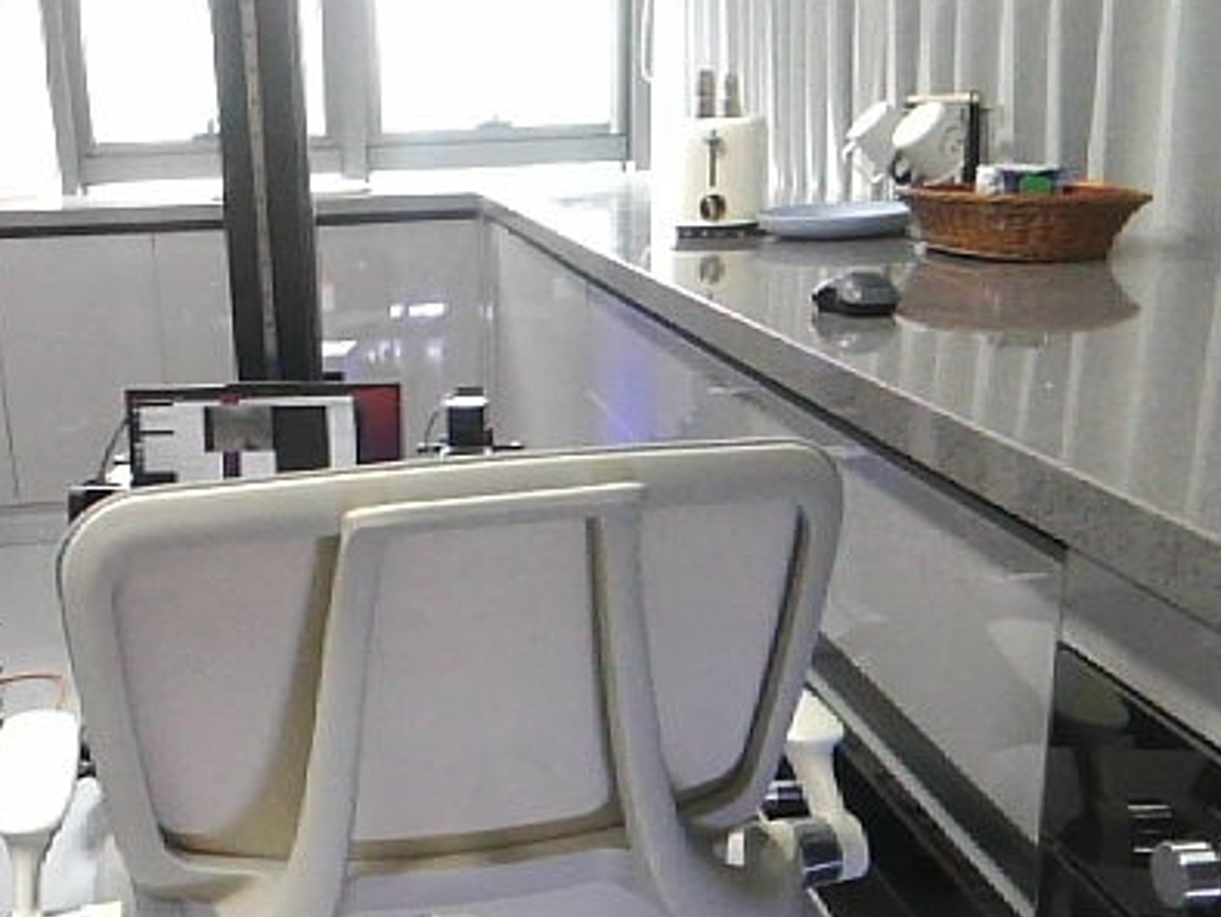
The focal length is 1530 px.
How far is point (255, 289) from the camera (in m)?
2.02
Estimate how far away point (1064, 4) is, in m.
2.10
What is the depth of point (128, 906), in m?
0.94
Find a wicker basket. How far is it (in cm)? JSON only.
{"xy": [1076, 221], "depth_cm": 168.8}
